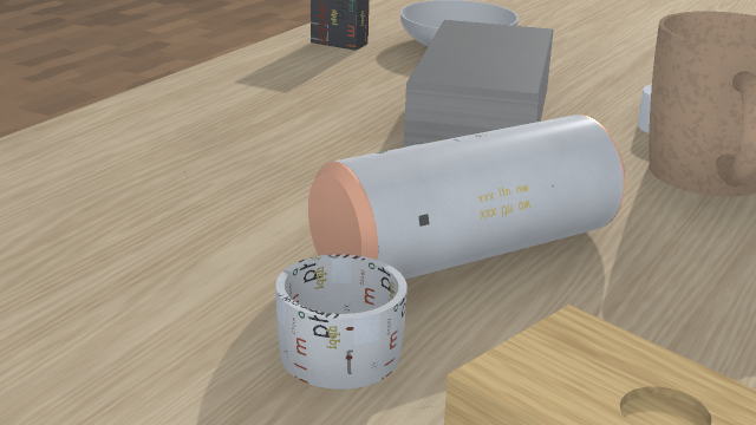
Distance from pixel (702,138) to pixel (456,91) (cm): 12.5 cm
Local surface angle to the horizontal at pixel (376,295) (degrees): 88°
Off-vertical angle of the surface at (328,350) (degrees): 2°
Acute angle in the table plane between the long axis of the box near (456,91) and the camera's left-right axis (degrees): 78°
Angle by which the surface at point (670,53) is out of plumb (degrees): 1°
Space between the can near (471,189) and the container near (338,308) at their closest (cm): 0.9 cm
